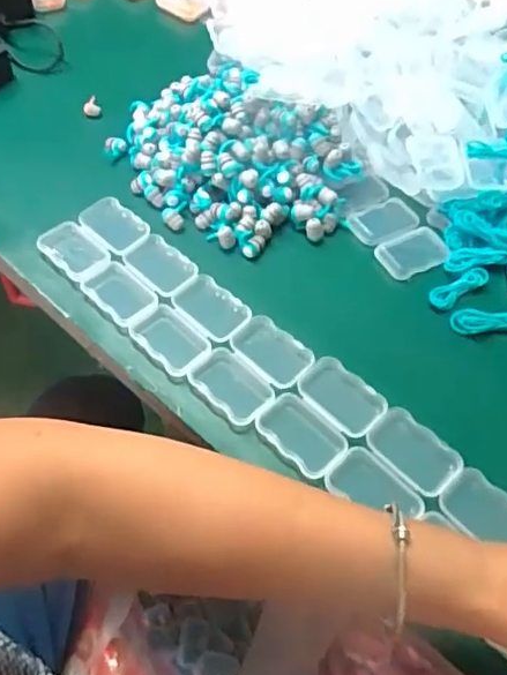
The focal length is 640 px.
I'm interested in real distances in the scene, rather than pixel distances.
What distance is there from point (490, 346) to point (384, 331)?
81mm

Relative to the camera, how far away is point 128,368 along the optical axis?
44.5 centimetres

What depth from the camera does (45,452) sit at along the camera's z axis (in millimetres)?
283

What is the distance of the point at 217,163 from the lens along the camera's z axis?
50.9 centimetres

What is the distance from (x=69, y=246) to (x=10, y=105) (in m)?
0.209

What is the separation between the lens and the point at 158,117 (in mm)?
559

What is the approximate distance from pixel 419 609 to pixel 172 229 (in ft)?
1.087

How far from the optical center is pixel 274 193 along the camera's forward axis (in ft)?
1.686

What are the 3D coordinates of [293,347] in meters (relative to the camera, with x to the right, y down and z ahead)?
(0.028, 0.005, 0.457)

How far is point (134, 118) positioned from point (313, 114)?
0.552 feet

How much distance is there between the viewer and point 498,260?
1.676 feet

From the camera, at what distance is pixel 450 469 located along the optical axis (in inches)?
16.31

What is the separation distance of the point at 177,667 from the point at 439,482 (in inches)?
22.13

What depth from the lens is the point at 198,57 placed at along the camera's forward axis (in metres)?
0.650

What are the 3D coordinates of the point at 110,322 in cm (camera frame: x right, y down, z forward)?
(-10.6, -1.3, 46.6)

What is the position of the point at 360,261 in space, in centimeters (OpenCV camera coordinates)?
(8.6, -6.4, 52.2)

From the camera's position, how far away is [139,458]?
0.298 meters
